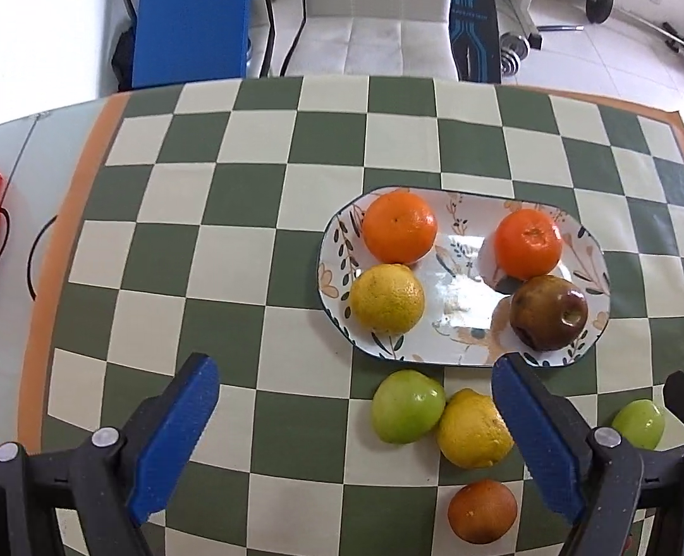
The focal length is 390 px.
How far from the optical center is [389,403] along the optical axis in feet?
0.892

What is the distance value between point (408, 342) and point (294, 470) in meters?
0.145

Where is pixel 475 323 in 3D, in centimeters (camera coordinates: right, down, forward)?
(11.5, 4.1, 32.2)

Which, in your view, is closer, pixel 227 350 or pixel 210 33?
pixel 227 350

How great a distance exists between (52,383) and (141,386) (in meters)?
0.121

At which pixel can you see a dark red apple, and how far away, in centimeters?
(549, 313), 26.7 centimeters

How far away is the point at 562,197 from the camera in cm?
36.7

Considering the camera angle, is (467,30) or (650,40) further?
(650,40)

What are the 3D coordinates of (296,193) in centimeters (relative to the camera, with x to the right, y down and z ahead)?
(-4.5, -8.3, 37.5)

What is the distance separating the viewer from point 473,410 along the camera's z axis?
26.2 cm

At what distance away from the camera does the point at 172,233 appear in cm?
36.5

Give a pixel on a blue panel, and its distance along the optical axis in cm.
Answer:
[191,3], 68.2 cm

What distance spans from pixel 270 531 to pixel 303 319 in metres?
0.194

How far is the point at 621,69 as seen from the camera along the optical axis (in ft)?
4.612

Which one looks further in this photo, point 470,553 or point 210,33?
point 210,33

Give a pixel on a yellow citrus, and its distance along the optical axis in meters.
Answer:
(387, 297), 0.276 meters

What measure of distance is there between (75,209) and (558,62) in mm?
1902

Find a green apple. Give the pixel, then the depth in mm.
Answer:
[408,405], 268 mm

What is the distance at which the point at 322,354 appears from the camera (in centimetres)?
32.6

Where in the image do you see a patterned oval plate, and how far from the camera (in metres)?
(592, 255), 0.320 metres

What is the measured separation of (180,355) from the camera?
32.8 centimetres

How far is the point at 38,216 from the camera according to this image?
38.2 cm
